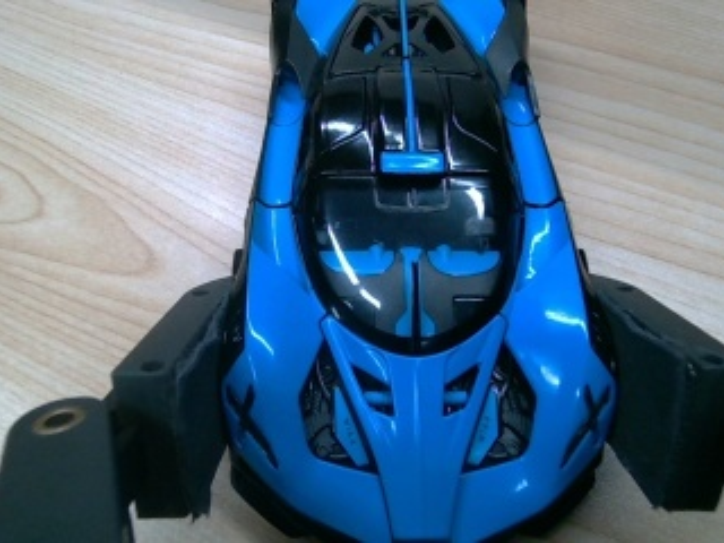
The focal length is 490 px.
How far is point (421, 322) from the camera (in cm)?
7.4
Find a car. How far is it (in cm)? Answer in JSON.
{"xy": [417, 385], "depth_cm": 7.0}
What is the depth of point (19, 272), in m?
0.119
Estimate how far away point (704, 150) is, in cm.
13.8
